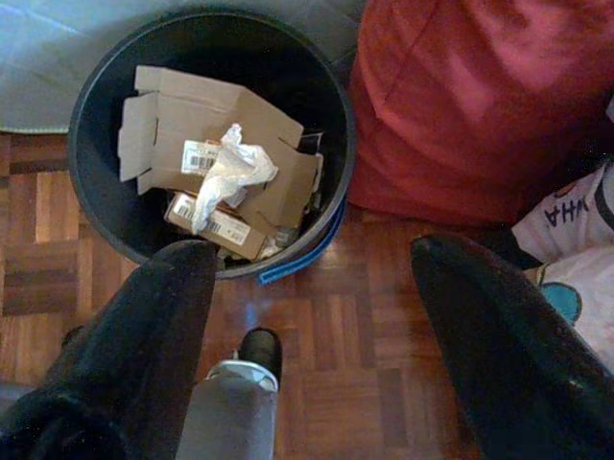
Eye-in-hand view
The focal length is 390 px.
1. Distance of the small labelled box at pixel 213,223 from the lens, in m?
0.506 m
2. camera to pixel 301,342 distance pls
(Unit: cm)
65.9 cm
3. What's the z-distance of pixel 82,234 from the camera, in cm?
68.9 cm
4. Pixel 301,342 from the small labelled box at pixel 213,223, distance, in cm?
27.7 cm
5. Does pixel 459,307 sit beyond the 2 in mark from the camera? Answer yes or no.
yes
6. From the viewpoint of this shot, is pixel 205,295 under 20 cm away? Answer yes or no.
yes
